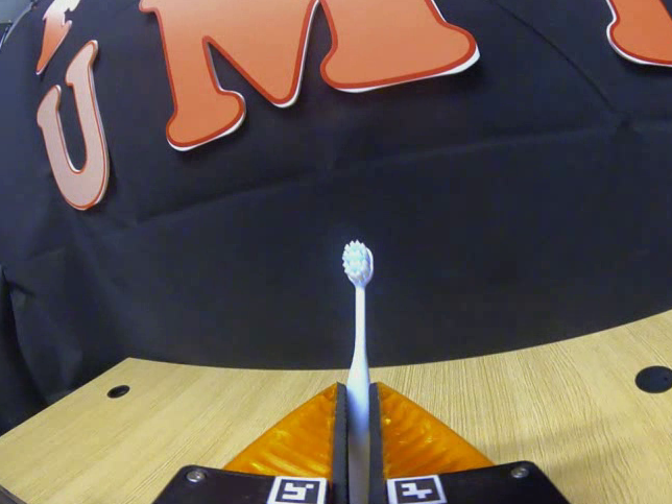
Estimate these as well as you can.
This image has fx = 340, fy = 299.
From where this photo was taken, how far away is the spot at pixel (x=165, y=114)?
Answer: Estimated at 36.9 cm.
Check whether the spot at pixel (x=245, y=373) lies at a greater depth than the spot at pixel (x=550, y=216).
Answer: Yes.
Estimate how far the spot at pixel (x=110, y=96) lies from the spot at pixel (x=127, y=160) in the physical scene.
Answer: Around 12.4 cm.
